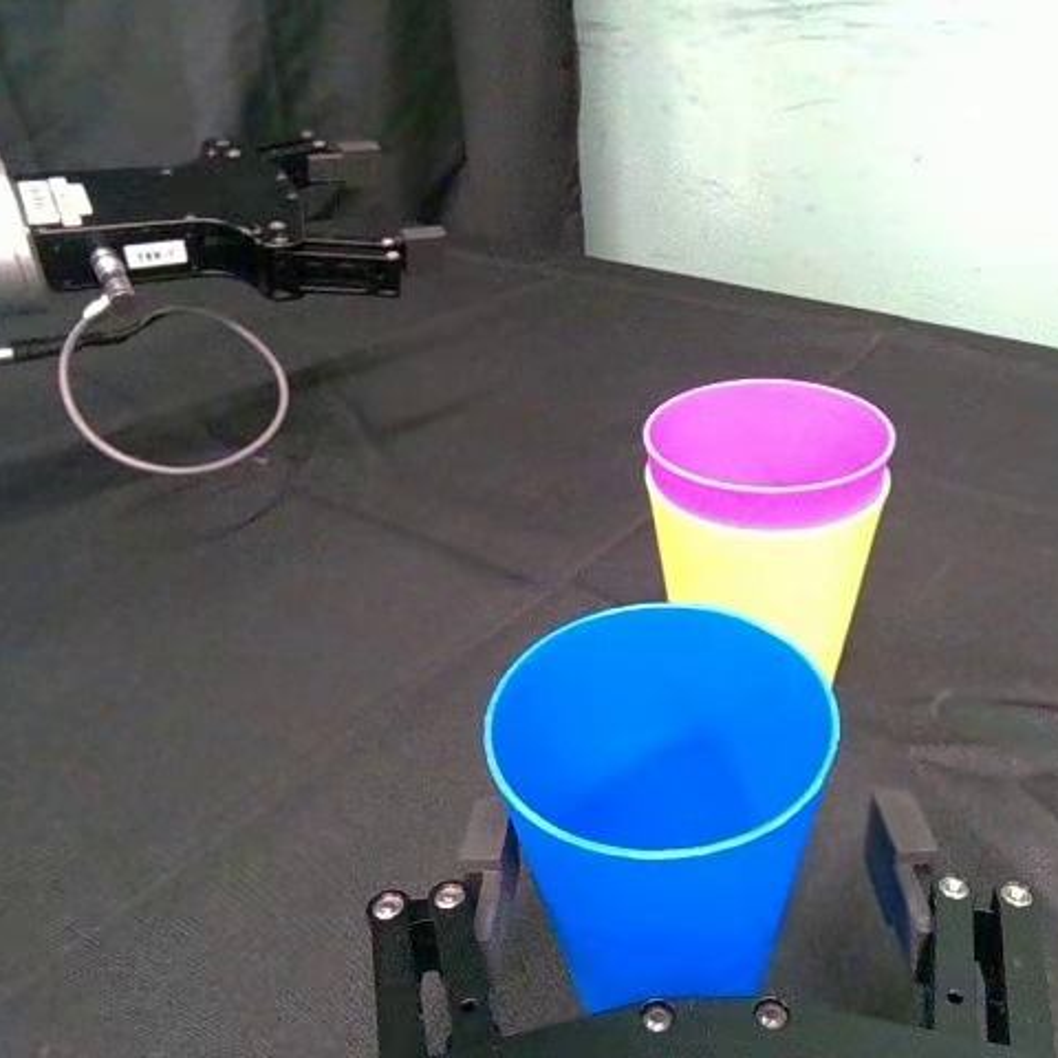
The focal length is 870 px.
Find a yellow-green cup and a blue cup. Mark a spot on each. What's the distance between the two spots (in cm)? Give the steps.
Yellow-green cup: at (761, 585), depth ≈ 21.5 cm
Blue cup: at (662, 807), depth ≈ 21.2 cm
Offset across the image ≈ 6.0 cm
Depth offset = 21.5 - 21.2 = 0.3 cm
Distance = sqrt(offset across the image^2 + depth offset^2) = sqrt(6.0^2 + 0.3^2) = 6.0 cm
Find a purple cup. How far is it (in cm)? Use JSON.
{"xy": [765, 450], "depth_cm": 25.7}
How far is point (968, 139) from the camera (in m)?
0.725
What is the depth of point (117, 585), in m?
0.340
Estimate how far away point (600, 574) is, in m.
0.333
